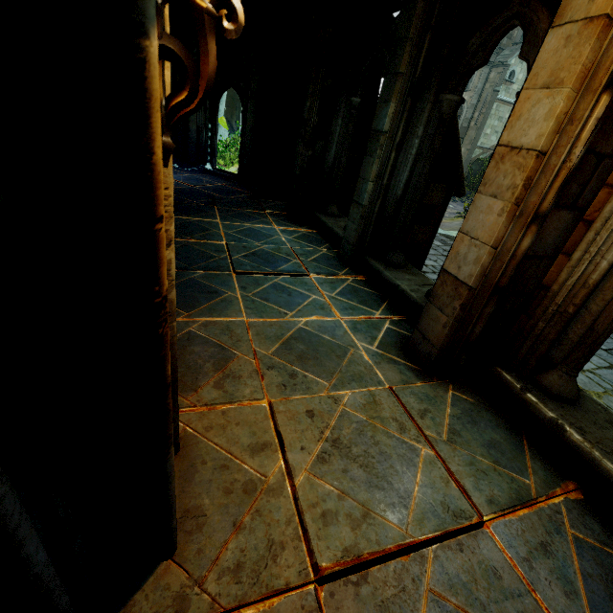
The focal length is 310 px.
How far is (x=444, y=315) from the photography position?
276cm

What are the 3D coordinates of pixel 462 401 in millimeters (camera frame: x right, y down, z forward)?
(1374, 841, 2705)

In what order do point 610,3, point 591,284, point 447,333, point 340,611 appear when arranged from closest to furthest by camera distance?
point 340,611, point 610,3, point 591,284, point 447,333

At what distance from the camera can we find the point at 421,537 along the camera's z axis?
5.51 ft

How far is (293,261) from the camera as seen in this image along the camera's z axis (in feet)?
15.5

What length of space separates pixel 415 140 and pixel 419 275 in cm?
177

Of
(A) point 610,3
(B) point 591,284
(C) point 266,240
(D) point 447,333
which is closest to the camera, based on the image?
(A) point 610,3

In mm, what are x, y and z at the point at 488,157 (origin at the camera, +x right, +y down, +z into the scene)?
(21320, -17403, 35812)

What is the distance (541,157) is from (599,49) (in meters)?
0.57

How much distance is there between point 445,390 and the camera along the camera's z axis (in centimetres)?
280

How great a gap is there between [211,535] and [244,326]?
5.94ft

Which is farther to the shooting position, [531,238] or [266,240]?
[266,240]

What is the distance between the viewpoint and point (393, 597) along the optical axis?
1457 millimetres

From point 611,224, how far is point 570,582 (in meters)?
2.19

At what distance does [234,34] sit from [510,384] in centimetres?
299

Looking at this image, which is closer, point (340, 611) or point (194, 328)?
point (340, 611)

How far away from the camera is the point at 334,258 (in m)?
5.24

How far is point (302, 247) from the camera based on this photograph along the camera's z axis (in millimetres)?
5465

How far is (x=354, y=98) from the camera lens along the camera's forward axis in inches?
218

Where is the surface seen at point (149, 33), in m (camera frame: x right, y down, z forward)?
(-0.26, -0.45, 0.51)

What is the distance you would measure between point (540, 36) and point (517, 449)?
3.46m

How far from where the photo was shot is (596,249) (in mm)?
2172
